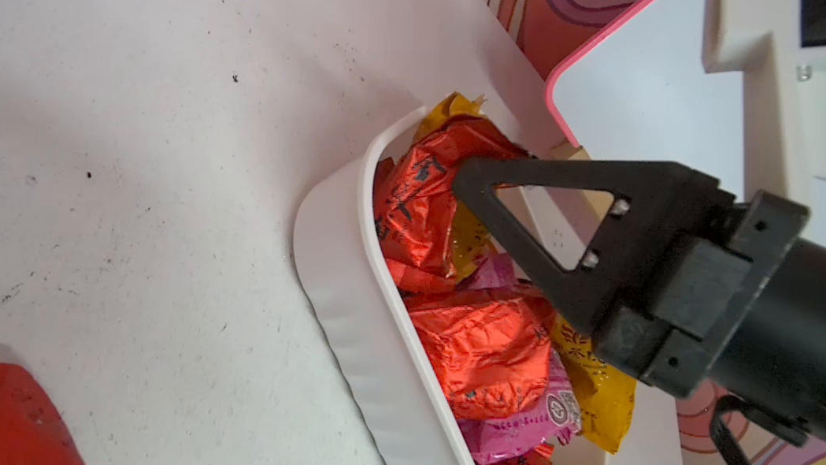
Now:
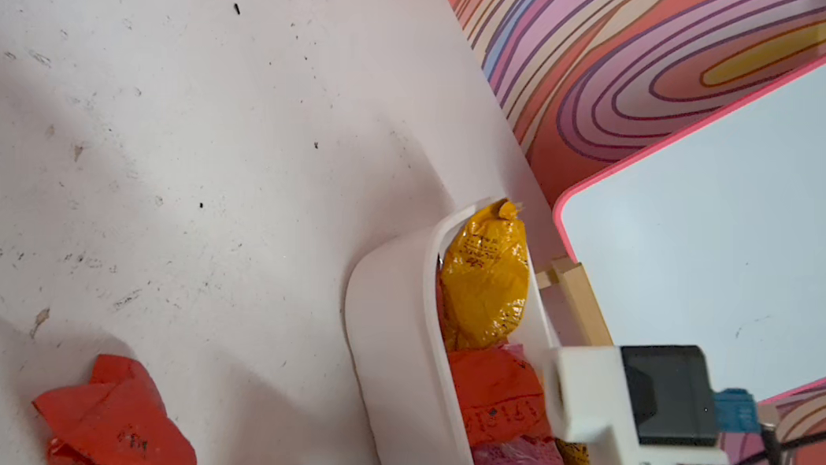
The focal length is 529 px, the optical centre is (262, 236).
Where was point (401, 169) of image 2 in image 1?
[353, 83]
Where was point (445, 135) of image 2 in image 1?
[406, 35]
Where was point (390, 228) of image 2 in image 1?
[344, 152]
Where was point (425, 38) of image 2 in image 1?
out of view
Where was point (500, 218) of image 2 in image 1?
[457, 118]
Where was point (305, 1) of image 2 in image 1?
out of view
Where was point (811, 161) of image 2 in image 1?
out of view
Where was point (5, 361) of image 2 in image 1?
out of view
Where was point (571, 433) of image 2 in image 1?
moved
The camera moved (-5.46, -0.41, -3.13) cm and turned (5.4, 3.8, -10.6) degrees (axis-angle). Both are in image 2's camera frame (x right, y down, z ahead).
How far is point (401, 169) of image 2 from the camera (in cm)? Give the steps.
Same point in image 1: (353, 83)
Lens distortion: small, but non-square pixels can throw off triangulation
Estimated depth ≈ 40.1 cm
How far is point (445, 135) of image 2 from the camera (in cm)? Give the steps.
Same point in image 1: (406, 35)
Lens distortion: small, but non-square pixels can throw off triangulation
Estimated depth ≈ 47.2 cm
